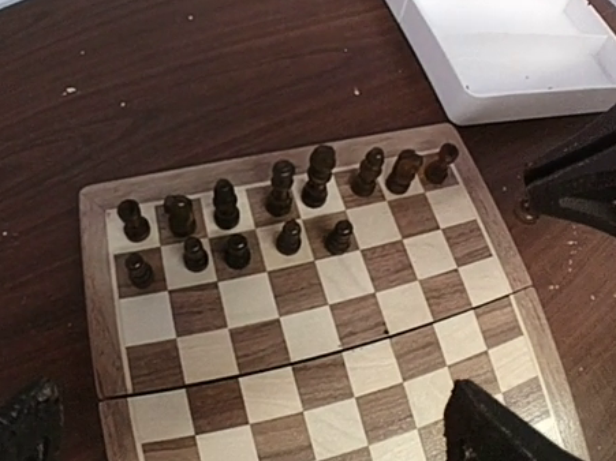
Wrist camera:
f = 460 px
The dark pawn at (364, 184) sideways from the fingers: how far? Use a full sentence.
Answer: Taken left-right from the claw, the dark pawn at (364, 184) is located 7.1 centimeters to the right.
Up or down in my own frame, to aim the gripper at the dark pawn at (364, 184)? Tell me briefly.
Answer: Move the gripper down.
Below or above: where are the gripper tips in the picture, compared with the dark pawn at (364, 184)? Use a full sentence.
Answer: In the picture, the gripper tips are below the dark pawn at (364, 184).
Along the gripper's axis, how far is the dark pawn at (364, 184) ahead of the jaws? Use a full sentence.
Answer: In the gripper's forward direction, the gap from the tips to the dark pawn at (364, 184) measures 20.6 centimeters.
